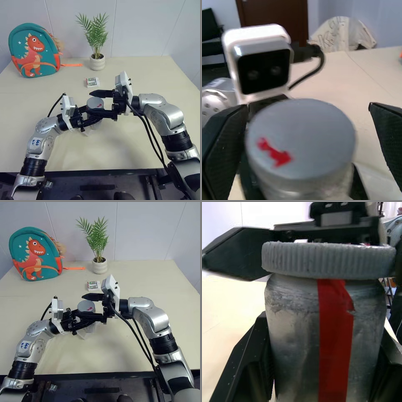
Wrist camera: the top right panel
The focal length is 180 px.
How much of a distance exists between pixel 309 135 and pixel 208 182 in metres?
0.039

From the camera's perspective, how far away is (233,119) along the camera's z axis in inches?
2.97

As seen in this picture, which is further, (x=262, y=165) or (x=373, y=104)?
(x=373, y=104)

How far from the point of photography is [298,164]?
0.208ft

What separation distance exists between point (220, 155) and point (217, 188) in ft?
0.036

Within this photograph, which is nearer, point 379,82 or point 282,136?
point 282,136

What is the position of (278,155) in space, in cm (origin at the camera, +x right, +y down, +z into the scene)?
(-0.9, 2.1, 6.6)

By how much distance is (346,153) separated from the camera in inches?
2.75

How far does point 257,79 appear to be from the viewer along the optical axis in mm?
140

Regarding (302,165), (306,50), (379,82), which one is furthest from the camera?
(379,82)

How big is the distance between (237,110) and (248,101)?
0.256 ft

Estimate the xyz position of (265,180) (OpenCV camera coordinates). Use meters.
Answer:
(-0.014, 0.030, 0.068)

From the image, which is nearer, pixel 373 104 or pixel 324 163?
pixel 324 163

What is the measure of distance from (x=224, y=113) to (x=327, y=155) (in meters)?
0.046

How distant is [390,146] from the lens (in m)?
0.082

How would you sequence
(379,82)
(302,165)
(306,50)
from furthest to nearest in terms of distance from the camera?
(379,82) → (306,50) → (302,165)

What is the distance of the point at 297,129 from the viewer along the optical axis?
0.248 feet

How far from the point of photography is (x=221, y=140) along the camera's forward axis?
0.064m

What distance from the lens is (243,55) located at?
11.9cm

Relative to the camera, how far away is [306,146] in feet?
0.226

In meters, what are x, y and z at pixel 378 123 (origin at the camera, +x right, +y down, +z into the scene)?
(0.040, 0.012, 0.093)

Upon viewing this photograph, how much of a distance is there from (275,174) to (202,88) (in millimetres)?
203

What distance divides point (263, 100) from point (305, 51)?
5.8cm
